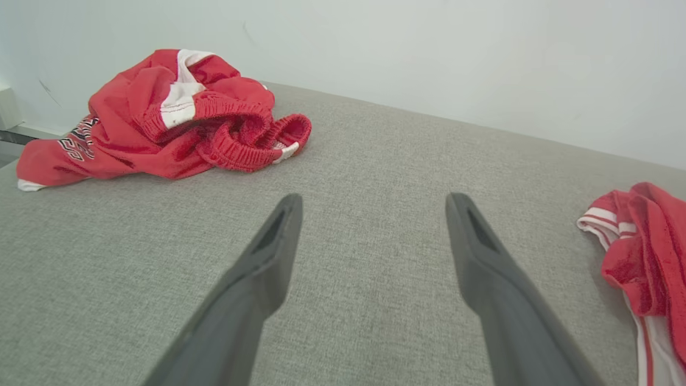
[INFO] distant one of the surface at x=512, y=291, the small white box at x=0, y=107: small white box at x=0, y=107
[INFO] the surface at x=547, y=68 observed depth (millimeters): 541
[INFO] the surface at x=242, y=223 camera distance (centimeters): 24.7
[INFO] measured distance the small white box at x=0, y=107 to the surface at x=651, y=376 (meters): 1.088
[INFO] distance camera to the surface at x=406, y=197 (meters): 0.280
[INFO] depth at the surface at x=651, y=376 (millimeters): 176
